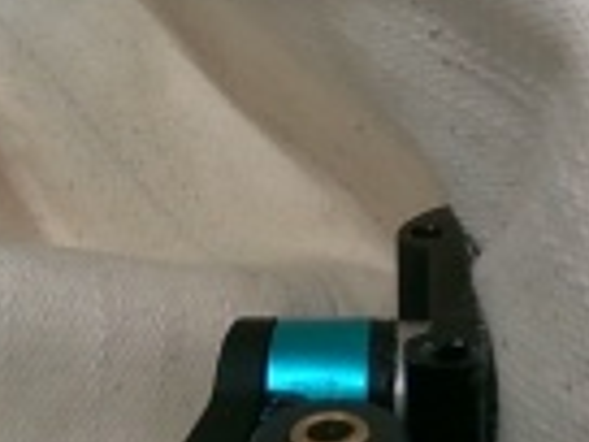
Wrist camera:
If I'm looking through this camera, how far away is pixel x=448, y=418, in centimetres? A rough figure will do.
That's 8 cm.
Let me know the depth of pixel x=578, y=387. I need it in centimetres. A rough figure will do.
It's 7 cm away.
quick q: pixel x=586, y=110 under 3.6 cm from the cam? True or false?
False
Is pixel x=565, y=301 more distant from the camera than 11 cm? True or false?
False
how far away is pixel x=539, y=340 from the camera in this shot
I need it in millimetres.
The camera is 76 mm from pixel x=539, y=340.
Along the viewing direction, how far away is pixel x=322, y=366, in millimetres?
Depth: 86 mm.
